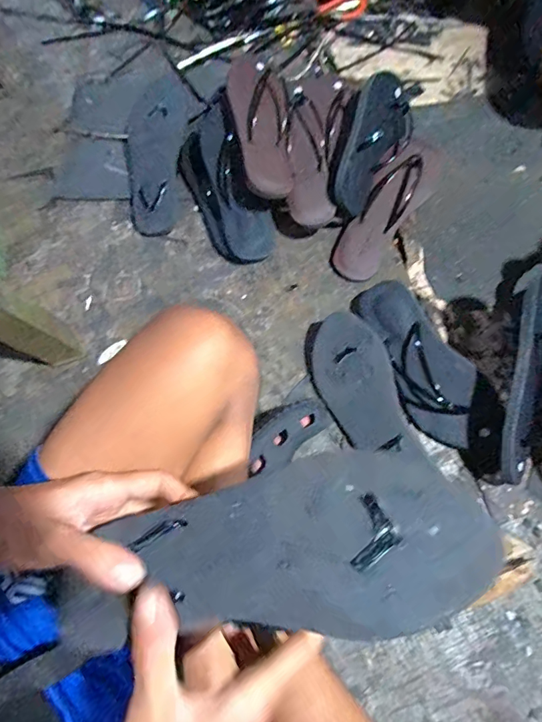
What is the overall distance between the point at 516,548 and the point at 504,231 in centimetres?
46.1

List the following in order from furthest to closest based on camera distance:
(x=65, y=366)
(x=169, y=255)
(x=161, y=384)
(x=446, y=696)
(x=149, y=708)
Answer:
(x=169, y=255)
(x=65, y=366)
(x=446, y=696)
(x=161, y=384)
(x=149, y=708)

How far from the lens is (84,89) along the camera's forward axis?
0.81 metres

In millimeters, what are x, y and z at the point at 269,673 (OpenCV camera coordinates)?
(-1, 184, 258)

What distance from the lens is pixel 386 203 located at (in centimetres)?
65.0

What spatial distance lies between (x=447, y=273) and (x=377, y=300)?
130 mm

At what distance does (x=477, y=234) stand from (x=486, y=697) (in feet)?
1.99

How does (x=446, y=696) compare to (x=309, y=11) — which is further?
(x=309, y=11)

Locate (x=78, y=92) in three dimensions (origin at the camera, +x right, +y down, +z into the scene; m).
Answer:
(-0.358, -0.500, 0.814)

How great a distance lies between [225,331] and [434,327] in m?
0.36

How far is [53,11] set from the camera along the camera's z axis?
0.88 m

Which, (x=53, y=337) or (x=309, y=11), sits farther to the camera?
(x=309, y=11)

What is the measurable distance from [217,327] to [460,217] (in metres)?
0.51

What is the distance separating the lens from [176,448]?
1.204 ft

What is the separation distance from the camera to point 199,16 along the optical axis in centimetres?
85.9

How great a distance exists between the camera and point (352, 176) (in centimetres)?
64.0

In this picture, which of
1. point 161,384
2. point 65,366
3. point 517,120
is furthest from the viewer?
point 517,120

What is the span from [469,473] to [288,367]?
27.1 cm

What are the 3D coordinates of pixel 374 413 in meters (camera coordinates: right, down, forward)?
(0.133, 0.067, 0.560)

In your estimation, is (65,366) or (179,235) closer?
(65,366)

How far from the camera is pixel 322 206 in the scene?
25.15 inches

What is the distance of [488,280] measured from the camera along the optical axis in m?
0.65

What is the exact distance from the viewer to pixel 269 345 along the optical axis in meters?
0.63
